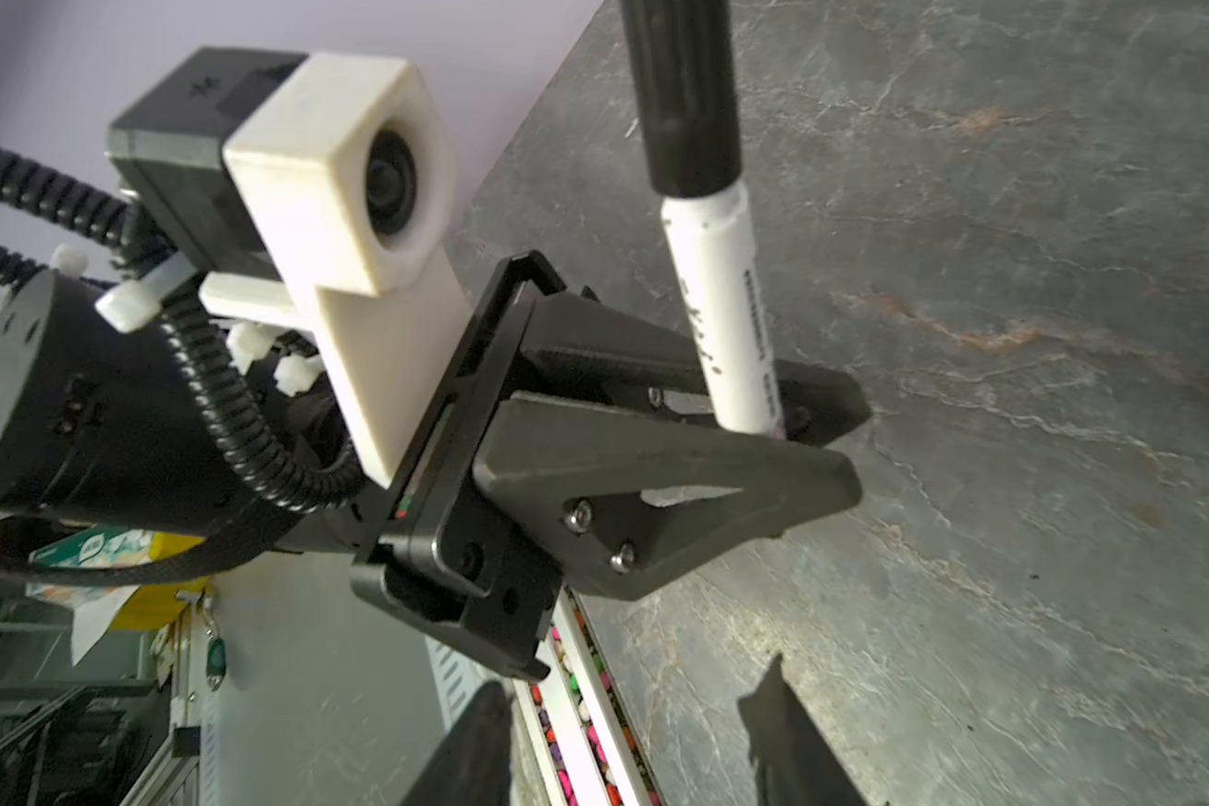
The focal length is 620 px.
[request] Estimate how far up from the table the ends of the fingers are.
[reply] The tool tip's height over the table is 216 mm.
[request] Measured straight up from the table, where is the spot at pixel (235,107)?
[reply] Relative to the table, the height of the spot at pixel (235,107) is 281 mm.
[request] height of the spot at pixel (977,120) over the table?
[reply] Relative to the table, the height of the spot at pixel (977,120) is 0 mm.
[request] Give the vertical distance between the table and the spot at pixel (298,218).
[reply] Measured up from the table, the spot at pixel (298,218) is at 269 mm.
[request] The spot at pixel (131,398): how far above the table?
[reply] Relative to the table, the height of the spot at pixel (131,398) is 266 mm.
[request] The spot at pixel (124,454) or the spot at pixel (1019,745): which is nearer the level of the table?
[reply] Of the spot at pixel (124,454) and the spot at pixel (1019,745), the spot at pixel (1019,745) is lower.
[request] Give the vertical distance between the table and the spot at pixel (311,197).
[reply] Measured up from the table, the spot at pixel (311,197) is at 270 mm.
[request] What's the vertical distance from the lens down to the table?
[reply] The lens's height over the table is 298 mm.
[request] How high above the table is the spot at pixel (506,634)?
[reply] The spot at pixel (506,634) is 188 mm above the table.
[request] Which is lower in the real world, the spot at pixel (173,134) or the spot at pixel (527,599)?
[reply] The one that's lower is the spot at pixel (527,599).
